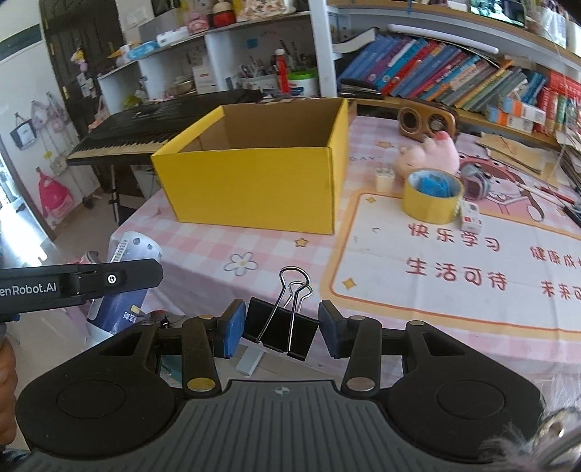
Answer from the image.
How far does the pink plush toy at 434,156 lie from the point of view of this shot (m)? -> 0.347 m
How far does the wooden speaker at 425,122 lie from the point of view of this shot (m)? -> 0.467 m
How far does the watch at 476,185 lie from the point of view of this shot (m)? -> 0.330 m
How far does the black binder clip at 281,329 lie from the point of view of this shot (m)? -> 0.134 m
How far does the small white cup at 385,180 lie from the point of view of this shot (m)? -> 0.375 m
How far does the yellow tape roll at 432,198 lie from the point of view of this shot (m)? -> 0.305 m
